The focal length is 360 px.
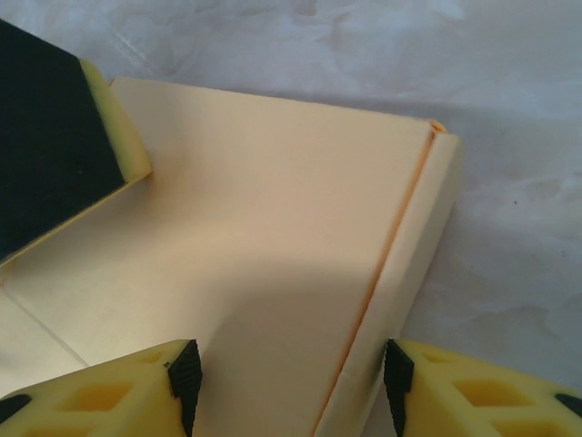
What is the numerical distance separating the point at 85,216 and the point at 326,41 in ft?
0.425

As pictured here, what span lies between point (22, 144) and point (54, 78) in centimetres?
2.0

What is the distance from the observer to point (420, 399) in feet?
0.233

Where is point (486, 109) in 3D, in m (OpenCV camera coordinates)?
(0.070, -0.040, 0.126)

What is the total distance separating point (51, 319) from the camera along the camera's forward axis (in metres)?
0.128

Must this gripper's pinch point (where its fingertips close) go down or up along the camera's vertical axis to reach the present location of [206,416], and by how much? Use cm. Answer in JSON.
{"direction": "down", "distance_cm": 1.7}

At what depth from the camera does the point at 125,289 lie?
117 mm

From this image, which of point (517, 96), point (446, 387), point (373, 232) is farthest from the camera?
point (517, 96)

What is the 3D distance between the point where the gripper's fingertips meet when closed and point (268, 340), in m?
0.008

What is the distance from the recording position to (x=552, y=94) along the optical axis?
119 mm

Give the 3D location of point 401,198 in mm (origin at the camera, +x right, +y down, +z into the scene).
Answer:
(28, -6, 90)

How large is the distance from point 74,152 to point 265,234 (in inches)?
2.09

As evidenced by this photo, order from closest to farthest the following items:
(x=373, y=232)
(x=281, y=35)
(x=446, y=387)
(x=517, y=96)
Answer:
(x=446, y=387), (x=373, y=232), (x=517, y=96), (x=281, y=35)

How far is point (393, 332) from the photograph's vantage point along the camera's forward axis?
0.100m

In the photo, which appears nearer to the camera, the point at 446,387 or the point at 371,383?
the point at 446,387

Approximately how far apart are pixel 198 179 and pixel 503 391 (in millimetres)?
98

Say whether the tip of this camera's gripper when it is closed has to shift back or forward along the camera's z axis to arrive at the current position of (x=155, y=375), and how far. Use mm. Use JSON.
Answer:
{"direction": "back", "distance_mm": 23}

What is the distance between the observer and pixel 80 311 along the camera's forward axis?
12.3 centimetres

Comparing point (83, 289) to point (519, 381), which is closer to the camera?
point (519, 381)

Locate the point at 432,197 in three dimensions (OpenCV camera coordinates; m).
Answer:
(0.035, -0.006, 0.090)

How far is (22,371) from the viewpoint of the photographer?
0.421 ft

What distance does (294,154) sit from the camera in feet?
0.346

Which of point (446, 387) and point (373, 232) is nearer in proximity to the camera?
point (446, 387)

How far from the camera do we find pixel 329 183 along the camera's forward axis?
0.098m

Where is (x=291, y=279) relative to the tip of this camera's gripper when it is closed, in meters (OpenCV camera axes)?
(-0.001, -0.020, 0.003)

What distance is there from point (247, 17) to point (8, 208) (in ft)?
0.547
